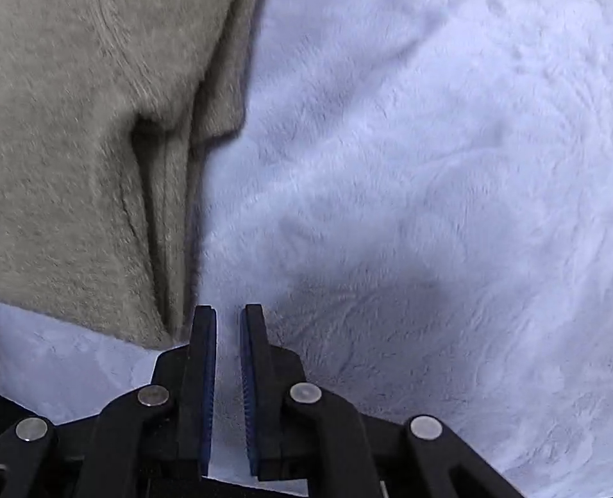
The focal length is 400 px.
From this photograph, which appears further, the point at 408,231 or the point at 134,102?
the point at 408,231

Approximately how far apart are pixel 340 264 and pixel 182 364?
0.067 m

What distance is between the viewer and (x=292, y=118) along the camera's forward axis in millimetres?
138

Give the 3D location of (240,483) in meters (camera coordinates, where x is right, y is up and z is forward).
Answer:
(-0.024, -0.106, 0.154)

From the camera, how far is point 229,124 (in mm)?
134

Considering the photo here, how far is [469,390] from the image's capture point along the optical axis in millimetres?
135

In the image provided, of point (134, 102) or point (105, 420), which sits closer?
point (105, 420)

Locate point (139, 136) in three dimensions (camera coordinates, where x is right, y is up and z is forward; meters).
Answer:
(-0.053, 0.036, 0.114)

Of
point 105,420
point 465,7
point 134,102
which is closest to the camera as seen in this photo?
point 105,420

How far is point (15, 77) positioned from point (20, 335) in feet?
0.432

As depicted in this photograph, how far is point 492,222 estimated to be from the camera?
0.132m

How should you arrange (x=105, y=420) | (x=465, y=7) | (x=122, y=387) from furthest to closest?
(x=122, y=387), (x=465, y=7), (x=105, y=420)

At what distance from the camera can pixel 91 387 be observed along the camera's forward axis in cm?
16.0

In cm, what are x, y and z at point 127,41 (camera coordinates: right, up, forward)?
(-5.7, 6.9, 10.7)

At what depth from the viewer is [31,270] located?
0.413ft

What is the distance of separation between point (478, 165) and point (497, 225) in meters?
0.022

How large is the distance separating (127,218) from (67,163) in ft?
0.106

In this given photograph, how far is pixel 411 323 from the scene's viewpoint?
0.446 ft

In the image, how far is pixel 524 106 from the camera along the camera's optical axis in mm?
129

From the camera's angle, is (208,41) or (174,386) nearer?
(174,386)

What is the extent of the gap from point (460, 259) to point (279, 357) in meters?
0.076

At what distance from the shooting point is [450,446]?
0.225ft

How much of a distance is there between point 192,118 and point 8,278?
102 mm
